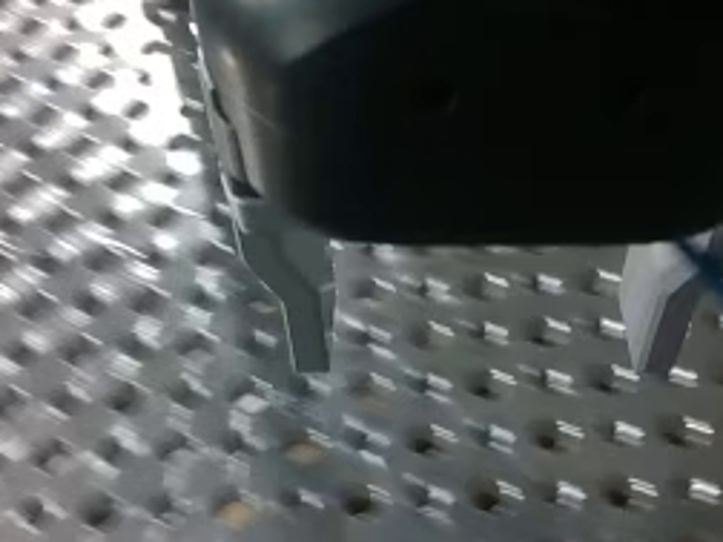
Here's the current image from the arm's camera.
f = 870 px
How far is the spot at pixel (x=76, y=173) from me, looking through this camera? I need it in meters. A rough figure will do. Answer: 0.25
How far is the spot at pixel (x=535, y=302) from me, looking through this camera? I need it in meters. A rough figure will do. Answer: 0.21
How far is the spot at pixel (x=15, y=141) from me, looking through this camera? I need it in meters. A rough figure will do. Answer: 0.26
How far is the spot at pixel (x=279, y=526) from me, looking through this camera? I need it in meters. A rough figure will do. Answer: 0.18
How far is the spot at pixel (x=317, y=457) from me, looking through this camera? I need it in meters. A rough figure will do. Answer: 0.19
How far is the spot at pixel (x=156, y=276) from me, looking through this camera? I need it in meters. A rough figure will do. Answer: 0.23
